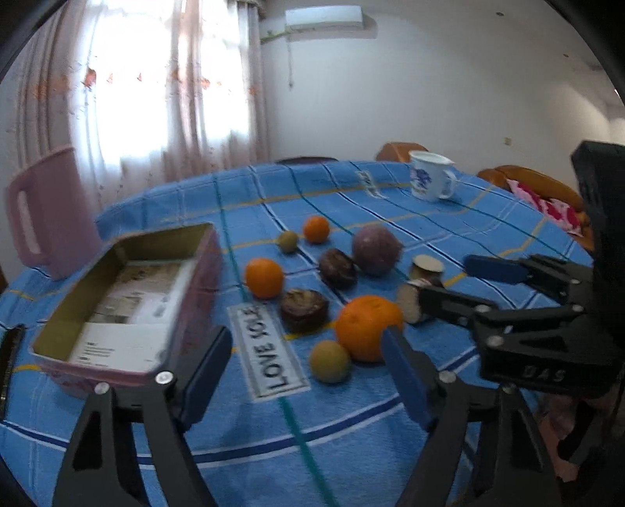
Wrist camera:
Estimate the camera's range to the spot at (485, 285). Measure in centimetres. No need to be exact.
Roughly 20 cm
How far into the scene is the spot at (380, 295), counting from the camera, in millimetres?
Roughly 210 mm
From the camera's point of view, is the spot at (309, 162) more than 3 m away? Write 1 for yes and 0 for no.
0
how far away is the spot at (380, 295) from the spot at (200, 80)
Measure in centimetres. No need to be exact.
Roughly 178 cm
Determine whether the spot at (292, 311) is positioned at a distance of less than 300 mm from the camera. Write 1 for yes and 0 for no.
1
